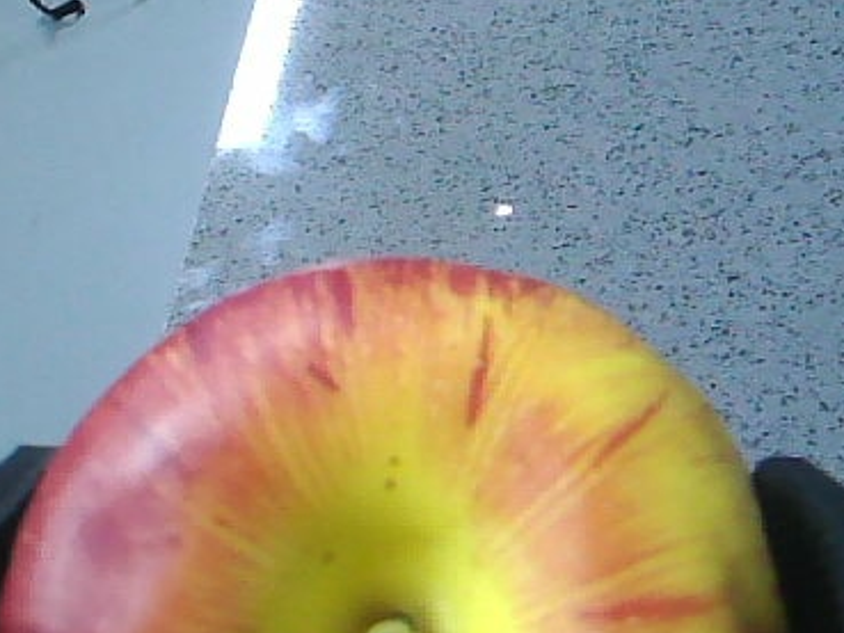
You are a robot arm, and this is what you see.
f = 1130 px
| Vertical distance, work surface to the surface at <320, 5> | 0 mm |
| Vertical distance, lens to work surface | 369 mm |
